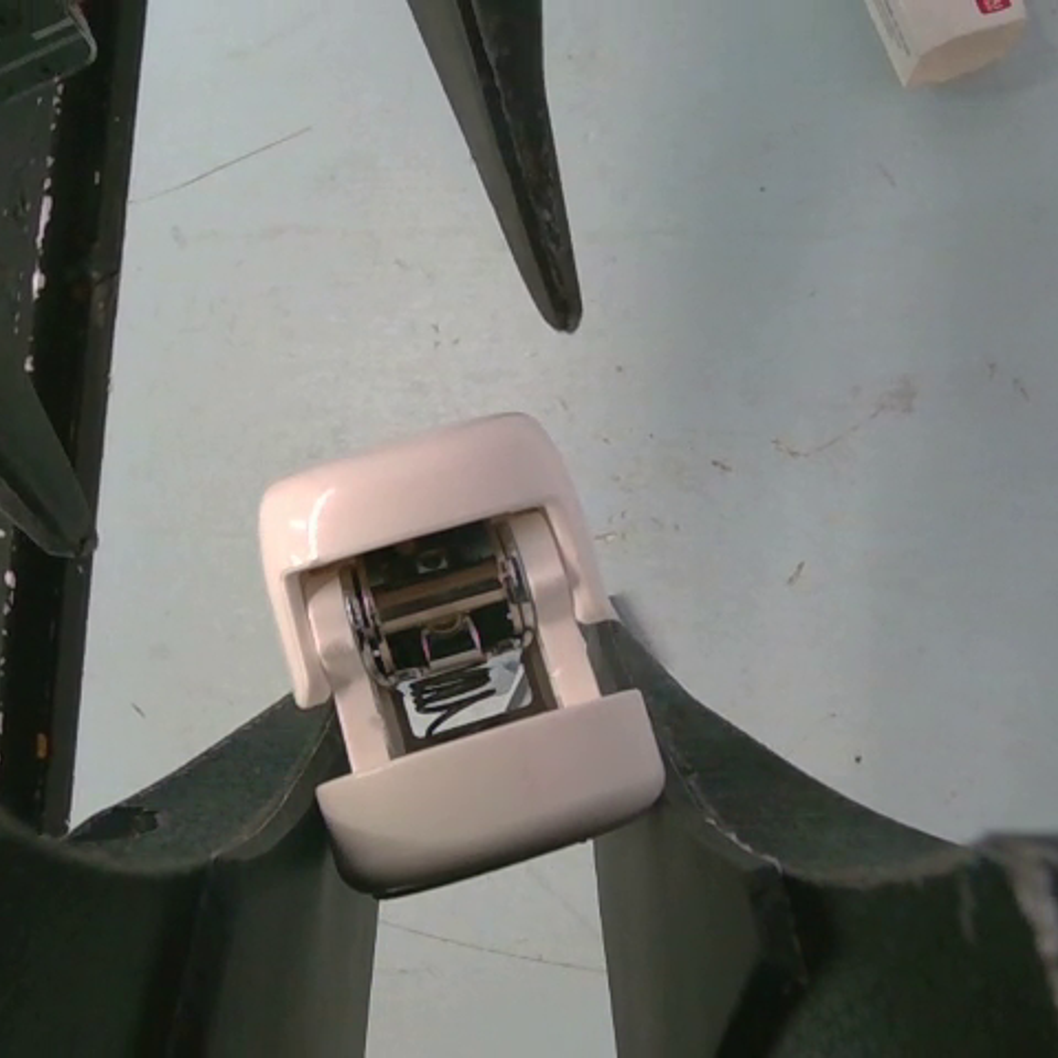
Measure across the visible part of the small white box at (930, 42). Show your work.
Actual size ≈ 3.3 cm
Edge pixels: (884, 42), (1015, 42)
Apparent size = 1015 − 884 = 131 px
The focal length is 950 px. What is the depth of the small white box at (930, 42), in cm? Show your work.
Depth = focal length × actual size ÷ apparent size = 950 × 3.3 ÷ 131 = 23.9 cm
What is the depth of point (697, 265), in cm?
28.1
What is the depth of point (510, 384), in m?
0.298
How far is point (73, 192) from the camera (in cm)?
36.0
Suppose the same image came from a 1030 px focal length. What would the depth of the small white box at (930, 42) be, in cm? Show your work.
Depth = focal length × actual size ÷ apparent size = 1030 × 3.3 ÷ 131 = 25.9 cm
